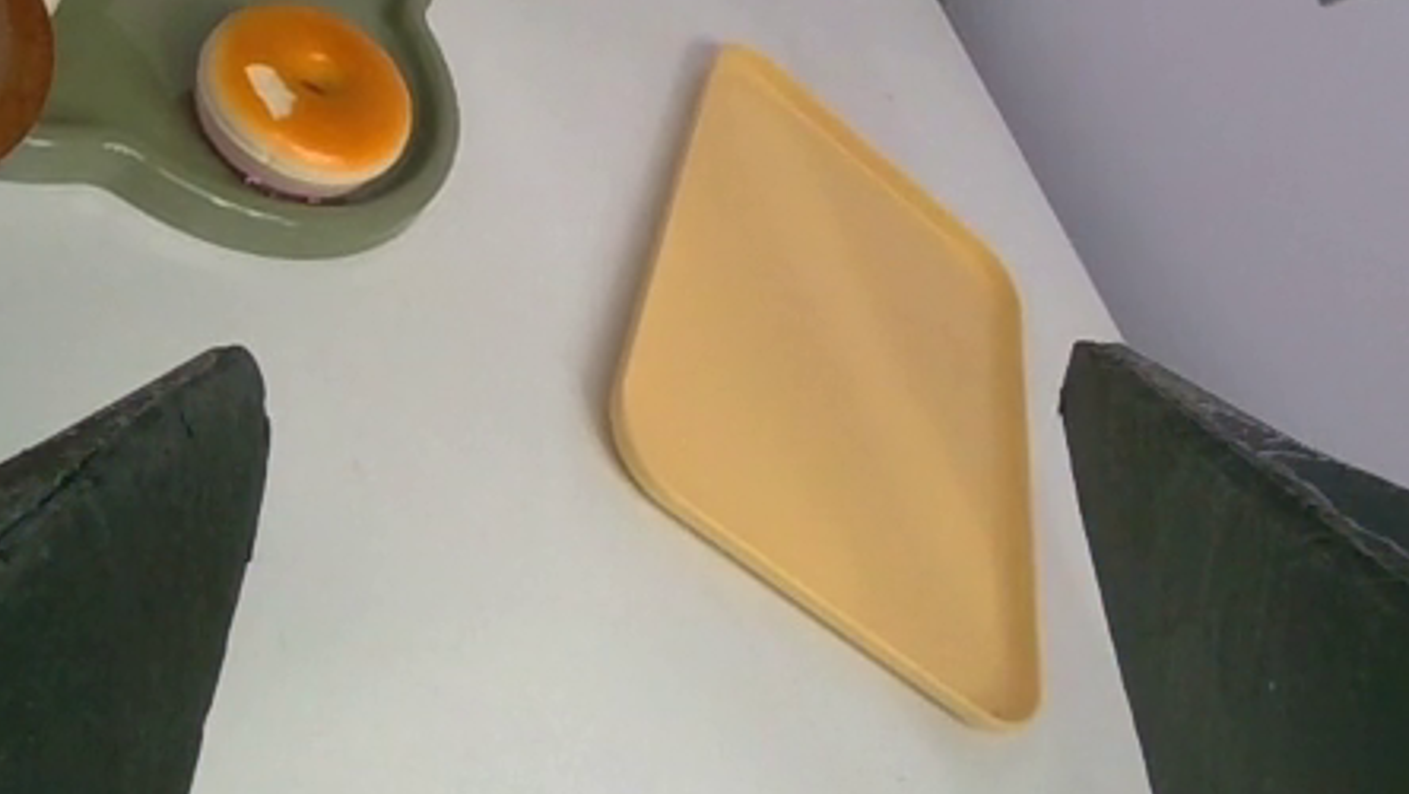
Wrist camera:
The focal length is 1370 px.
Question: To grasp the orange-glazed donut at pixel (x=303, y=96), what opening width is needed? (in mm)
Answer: Approximately 70 millimeters

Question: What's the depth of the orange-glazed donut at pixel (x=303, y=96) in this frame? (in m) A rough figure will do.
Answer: Approximately 0.43 meters

